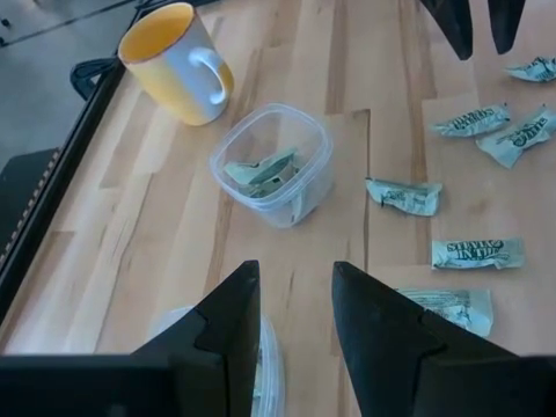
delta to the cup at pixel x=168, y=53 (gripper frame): Left: 4 in / up: 3 in / forward: 10 in
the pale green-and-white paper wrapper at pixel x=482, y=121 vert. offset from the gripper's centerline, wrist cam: Up: 1 in
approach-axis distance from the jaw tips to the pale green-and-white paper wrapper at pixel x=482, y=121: 8 in
